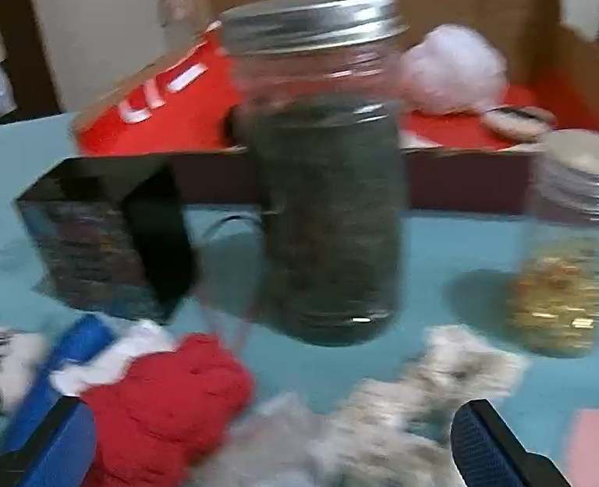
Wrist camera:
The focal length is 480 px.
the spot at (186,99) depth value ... 40 centimeters
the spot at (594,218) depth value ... 13 centimeters
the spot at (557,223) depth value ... 14 centimeters
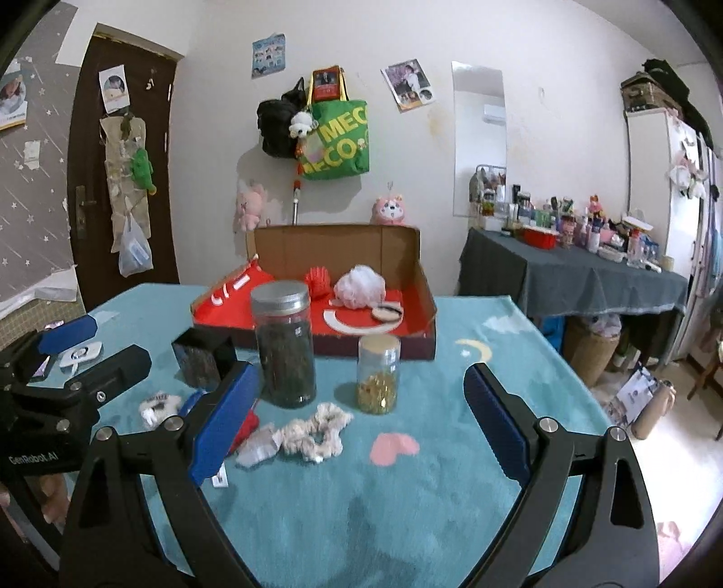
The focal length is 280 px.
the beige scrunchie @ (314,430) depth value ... 23 centimeters
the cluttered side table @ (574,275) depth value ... 73 centimeters
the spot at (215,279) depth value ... 163 centimeters
